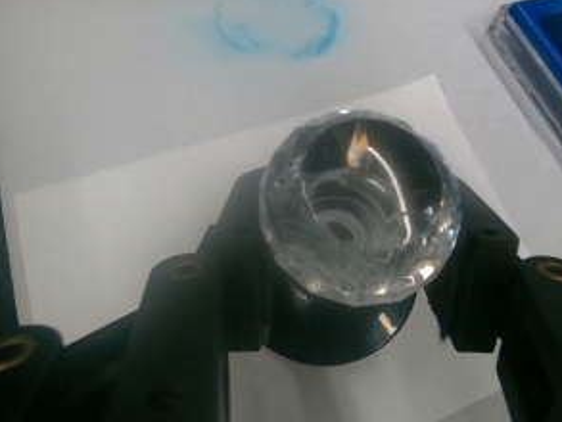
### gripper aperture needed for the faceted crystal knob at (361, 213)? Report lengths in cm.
approximately 4.2 centimeters

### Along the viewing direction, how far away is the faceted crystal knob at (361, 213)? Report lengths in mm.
approximately 89 millimeters

